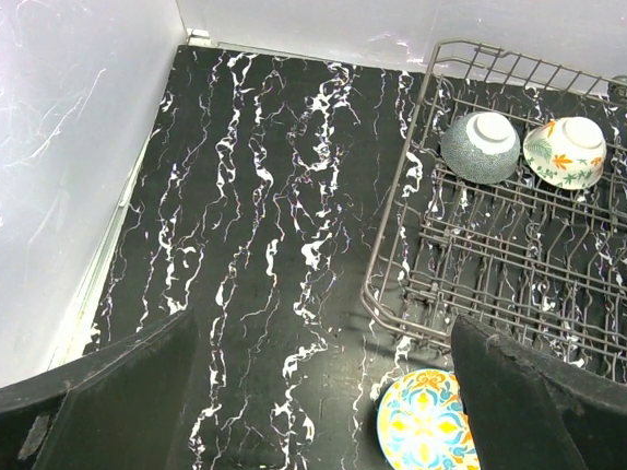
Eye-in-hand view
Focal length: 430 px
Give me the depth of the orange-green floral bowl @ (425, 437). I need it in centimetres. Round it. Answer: 48cm
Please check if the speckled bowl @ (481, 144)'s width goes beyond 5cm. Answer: yes
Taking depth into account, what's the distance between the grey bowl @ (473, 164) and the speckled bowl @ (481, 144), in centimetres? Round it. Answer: 3cm
